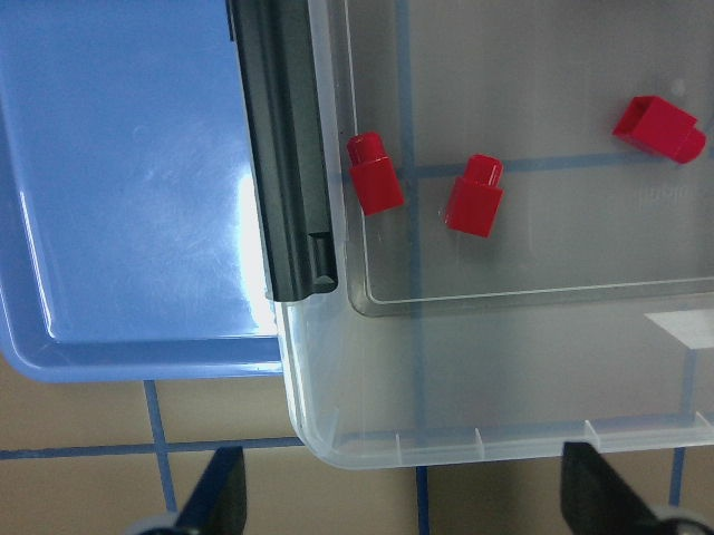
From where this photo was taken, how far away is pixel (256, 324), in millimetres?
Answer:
443 millimetres
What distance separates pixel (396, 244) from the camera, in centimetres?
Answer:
42.2 centimetres
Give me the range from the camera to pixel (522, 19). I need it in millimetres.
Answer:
379 millimetres
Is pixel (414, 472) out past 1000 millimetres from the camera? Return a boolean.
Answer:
false
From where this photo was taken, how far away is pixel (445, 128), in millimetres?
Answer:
399 millimetres
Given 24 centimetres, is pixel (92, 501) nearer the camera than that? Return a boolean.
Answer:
false
